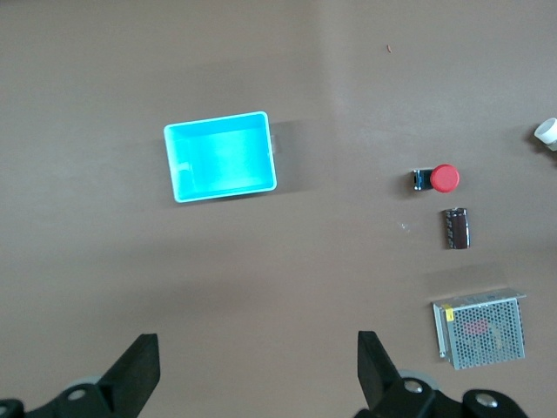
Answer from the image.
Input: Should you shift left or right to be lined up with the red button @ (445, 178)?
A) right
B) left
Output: A
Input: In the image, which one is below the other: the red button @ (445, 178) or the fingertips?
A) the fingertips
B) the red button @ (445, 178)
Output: A
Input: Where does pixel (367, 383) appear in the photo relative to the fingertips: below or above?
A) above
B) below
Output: B
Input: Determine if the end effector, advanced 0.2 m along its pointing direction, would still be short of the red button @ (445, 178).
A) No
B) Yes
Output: B
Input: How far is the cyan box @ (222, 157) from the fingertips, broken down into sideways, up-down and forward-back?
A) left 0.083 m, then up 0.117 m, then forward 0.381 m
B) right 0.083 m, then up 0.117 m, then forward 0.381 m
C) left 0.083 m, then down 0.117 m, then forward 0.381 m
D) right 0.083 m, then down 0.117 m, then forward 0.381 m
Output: A
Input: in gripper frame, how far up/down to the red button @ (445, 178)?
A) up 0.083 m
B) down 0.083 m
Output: A
